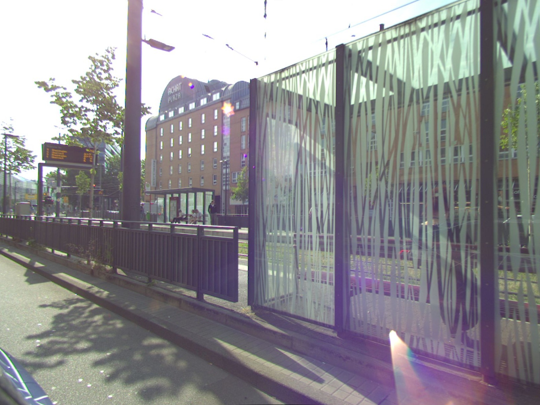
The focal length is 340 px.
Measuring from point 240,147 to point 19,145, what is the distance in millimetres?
37084

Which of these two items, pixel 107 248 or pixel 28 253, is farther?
pixel 28 253

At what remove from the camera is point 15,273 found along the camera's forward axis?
26.4ft

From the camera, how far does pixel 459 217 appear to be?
2.46 meters

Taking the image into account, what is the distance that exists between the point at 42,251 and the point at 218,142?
4902cm

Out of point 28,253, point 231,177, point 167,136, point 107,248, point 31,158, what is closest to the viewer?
point 107,248

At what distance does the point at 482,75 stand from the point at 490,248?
1.15m

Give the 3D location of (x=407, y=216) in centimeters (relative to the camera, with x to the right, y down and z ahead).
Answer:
(113, 11, 274)

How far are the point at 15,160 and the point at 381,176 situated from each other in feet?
66.7

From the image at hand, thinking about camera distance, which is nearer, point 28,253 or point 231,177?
point 28,253

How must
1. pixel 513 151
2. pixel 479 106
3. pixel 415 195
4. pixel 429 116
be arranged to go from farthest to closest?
pixel 415 195, pixel 429 116, pixel 479 106, pixel 513 151

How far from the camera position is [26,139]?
18.1 meters

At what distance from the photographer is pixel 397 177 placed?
2.73 metres

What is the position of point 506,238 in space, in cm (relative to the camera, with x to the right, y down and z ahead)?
(159, 24, 221)

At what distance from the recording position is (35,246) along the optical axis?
10610 millimetres

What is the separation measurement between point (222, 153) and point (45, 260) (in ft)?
160

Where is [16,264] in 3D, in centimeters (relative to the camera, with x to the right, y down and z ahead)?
(-683, 163, 931)

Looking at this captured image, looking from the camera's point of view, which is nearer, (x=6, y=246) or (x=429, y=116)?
(x=429, y=116)

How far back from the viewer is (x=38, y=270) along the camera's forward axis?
7.90 metres

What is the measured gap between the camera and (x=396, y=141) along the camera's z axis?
8.46 feet

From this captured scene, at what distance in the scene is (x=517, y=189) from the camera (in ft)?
7.00

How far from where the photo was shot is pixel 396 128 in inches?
106

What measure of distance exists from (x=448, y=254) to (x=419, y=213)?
354 inches
